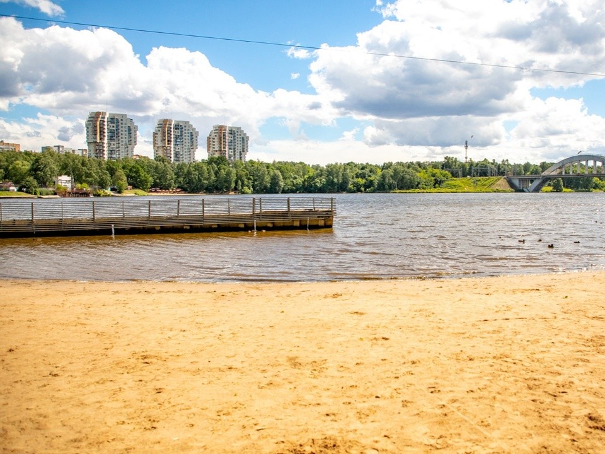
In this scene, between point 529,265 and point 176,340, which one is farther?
point 529,265

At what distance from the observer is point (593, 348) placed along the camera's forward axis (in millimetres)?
7102

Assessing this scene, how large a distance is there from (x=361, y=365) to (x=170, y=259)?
17.2m

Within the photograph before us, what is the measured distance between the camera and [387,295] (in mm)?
11992

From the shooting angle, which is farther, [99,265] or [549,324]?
[99,265]

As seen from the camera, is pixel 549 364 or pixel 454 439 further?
pixel 549 364

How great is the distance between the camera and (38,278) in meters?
17.5

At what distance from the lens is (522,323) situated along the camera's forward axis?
874 cm

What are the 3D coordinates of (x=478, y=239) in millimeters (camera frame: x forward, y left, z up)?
(30375, -10901, -763)

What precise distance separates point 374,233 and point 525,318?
26.3m

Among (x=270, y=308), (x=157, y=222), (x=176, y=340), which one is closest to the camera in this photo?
(x=176, y=340)

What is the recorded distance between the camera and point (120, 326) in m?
8.90

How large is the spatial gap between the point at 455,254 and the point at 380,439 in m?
19.8

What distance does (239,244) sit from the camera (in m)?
28.5

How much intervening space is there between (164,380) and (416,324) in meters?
4.60

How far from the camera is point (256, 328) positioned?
8.71m

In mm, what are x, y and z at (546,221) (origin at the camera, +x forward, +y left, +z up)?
(49125, -24468, 601)

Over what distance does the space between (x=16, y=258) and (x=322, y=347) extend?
20808 mm

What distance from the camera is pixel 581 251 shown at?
24219 mm

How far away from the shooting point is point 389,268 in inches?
752

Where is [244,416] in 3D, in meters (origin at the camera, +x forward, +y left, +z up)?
(5.12, 0.61, -1.98)

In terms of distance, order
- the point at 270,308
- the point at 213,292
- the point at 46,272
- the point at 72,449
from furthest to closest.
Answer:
the point at 46,272, the point at 213,292, the point at 270,308, the point at 72,449

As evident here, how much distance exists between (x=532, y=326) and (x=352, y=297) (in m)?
4.32
